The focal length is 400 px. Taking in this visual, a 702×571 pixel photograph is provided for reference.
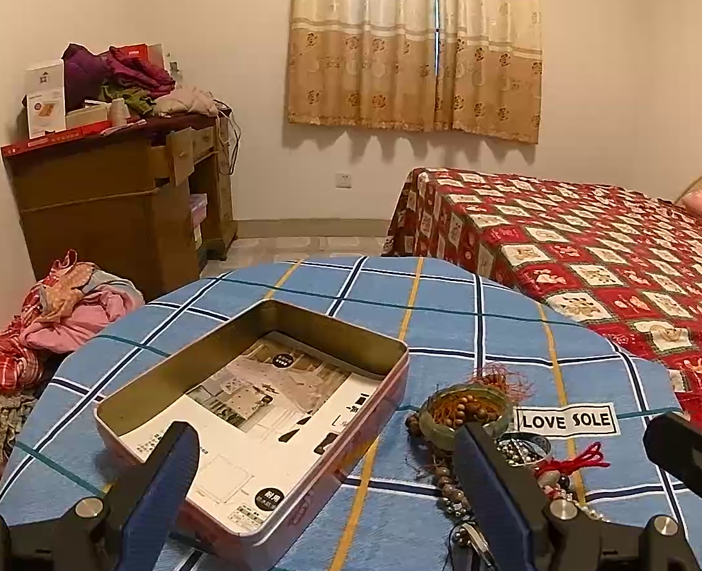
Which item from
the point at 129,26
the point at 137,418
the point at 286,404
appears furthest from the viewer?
the point at 129,26

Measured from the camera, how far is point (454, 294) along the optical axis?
462 mm

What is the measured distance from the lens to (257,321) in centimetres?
36.4

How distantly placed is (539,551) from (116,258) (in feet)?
4.467

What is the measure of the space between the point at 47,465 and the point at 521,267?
2.230 feet

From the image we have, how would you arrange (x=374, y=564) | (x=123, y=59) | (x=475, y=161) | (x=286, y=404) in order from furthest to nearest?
1. (x=475, y=161)
2. (x=123, y=59)
3. (x=286, y=404)
4. (x=374, y=564)

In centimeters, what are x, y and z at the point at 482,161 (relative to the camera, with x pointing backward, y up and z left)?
(-226.3, 76.8, -81.2)

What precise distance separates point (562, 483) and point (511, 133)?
2.315m

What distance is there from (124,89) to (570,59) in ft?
7.988

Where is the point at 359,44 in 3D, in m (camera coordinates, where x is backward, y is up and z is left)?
(-1.866, 1.312, -0.066)

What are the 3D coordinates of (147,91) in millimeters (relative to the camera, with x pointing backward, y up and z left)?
(-1287, 794, 786)

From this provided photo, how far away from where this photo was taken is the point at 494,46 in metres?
1.872

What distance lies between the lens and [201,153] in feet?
5.276

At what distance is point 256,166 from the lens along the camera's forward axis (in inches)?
86.17

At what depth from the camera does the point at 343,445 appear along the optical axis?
0.221m

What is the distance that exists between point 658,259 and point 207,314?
941mm

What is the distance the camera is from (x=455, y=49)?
6.157ft

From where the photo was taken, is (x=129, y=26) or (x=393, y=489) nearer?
(x=393, y=489)

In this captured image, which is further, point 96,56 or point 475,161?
point 475,161

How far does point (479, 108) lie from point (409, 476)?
7.361 ft

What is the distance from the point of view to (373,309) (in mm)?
433

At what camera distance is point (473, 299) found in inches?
17.79
